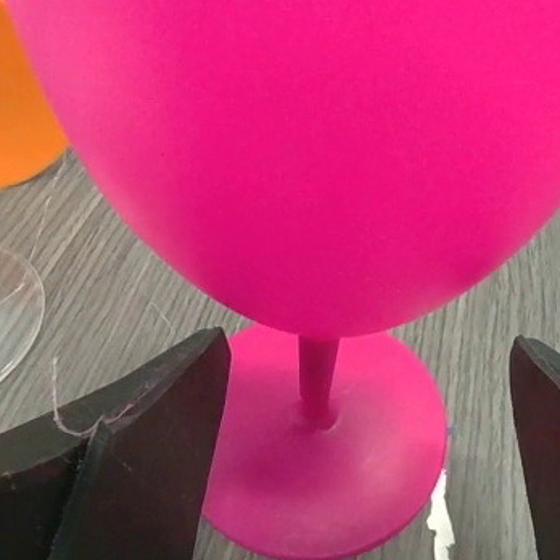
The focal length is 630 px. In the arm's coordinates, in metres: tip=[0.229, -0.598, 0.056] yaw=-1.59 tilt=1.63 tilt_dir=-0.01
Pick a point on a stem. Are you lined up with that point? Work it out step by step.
Stem: at (317, 353)
Where the gripper would land if lowered vertically: (356, 421)
Offset right in the picture ~ -0.011 m
Offset up in the picture ~ -0.007 m, after correcting for the viewing angle (in raw pixels, the point is above the landing spot)
Picture right, in the arm's axes = (cos(yaw), sin(yaw)) = (cos(-1.59), sin(-1.59)) = (-0.019, -1.000)
Picture up, in the arm's axes = (-sin(yaw), cos(yaw)) = (1.000, -0.019)
Move = offset right * picture right + offset up * picture up = -0.011 * (-0.019, -1.000) + (-0.007) * (1.000, -0.019) = (-0.007, 0.011) m
New position = tip + move = (0.229, -0.598) + (-0.007, 0.011) = (0.222, -0.587) m
Distance to move = sqrt((-0.007)**2 + 0.011**2) = 0.013 m
Lined up (within 0.02 m)? 0.013 < 0.02, so yes
